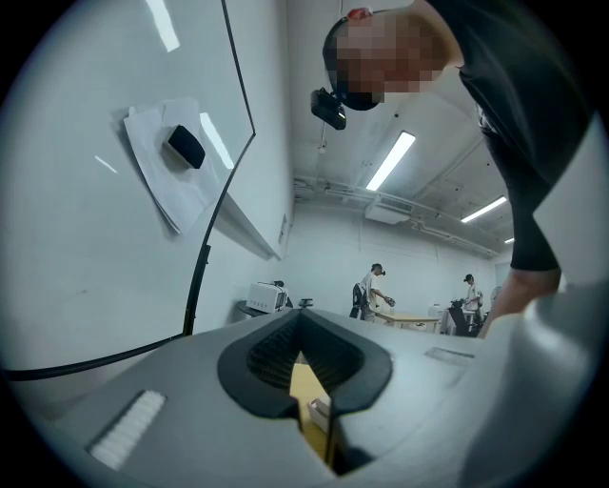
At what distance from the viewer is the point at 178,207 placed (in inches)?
11.22

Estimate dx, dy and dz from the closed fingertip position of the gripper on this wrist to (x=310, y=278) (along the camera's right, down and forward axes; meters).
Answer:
(0.136, 0.748, 3.025)

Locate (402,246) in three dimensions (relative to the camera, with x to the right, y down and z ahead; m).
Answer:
(2.650, 0.094, 3.410)

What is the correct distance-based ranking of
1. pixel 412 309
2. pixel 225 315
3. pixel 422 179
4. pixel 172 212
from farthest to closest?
pixel 412 309 → pixel 422 179 → pixel 225 315 → pixel 172 212

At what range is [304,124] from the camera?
1.81m

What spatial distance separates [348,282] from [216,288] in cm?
279.3

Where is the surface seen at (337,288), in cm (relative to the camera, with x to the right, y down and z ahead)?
(74.5, 102.4, 310.3)

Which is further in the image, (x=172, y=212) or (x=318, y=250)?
(x=318, y=250)

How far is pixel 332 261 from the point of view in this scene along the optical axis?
10.710 feet

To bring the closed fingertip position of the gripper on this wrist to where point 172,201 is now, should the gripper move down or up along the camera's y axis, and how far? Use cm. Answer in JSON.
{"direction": "up", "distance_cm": 15.2}

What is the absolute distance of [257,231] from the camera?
54.12 inches

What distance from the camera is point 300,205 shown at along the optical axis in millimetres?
3648

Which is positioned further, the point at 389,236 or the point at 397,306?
the point at 389,236

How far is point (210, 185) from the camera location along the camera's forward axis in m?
0.39

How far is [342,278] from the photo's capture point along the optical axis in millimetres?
3167

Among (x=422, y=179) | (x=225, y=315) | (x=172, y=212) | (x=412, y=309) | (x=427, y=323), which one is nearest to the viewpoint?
(x=172, y=212)

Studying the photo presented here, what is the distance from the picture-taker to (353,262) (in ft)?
10.74

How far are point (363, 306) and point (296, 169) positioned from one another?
294.8cm

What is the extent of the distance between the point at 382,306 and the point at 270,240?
2.21 m

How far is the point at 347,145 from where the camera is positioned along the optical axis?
7.159 feet

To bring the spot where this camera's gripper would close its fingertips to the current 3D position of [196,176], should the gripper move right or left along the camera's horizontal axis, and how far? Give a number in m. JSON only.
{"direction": "left", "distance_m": 0.307}

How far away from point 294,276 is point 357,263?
1507mm

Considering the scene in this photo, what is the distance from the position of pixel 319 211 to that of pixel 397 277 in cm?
262.6

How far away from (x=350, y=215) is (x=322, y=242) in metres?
1.07

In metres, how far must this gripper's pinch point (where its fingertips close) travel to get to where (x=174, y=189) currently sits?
0.40

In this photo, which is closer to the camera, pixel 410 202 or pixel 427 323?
pixel 427 323

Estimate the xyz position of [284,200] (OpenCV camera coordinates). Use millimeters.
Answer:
(-336, -739, 2434)
